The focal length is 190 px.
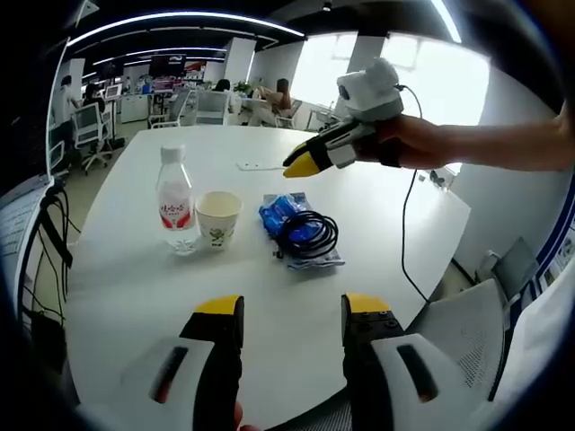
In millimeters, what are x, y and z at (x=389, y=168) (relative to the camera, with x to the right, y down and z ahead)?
(631, -298, 1102)

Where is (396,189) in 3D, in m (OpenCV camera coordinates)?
(0.485, -0.112, 0.789)

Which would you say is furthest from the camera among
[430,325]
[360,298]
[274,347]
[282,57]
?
[282,57]

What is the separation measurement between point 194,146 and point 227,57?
5806 millimetres

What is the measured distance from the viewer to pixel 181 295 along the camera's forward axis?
21.4cm

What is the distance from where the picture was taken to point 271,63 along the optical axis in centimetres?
441.0

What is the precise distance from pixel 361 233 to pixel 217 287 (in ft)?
1.121

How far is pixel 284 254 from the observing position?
0.316 meters

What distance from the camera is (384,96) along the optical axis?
168 millimetres

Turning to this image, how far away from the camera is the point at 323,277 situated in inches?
12.15

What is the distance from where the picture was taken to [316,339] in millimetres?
215

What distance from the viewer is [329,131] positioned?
0.248m

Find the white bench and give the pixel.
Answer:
[135, 287]

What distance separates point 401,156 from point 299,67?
4914mm

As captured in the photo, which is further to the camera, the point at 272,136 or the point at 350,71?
the point at 350,71

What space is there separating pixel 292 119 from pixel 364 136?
9.707 ft

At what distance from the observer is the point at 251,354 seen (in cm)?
18.1

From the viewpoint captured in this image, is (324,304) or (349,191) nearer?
(324,304)
